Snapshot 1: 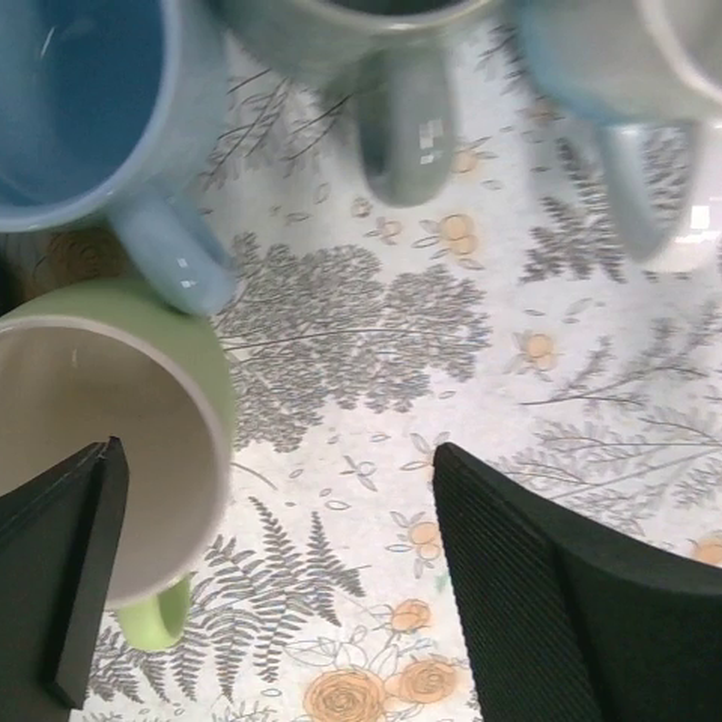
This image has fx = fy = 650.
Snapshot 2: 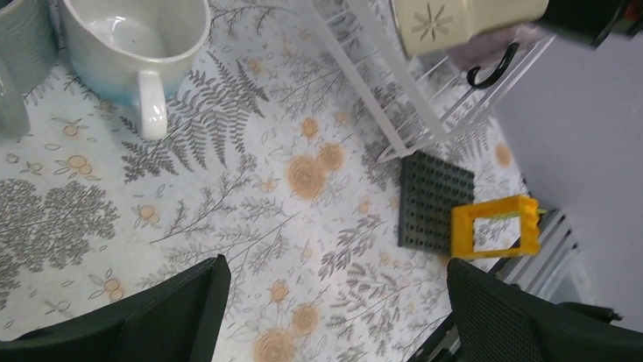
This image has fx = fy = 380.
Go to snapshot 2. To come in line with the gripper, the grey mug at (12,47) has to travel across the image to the right.
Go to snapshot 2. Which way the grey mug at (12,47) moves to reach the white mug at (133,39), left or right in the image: right.
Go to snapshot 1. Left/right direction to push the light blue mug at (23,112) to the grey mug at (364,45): right.
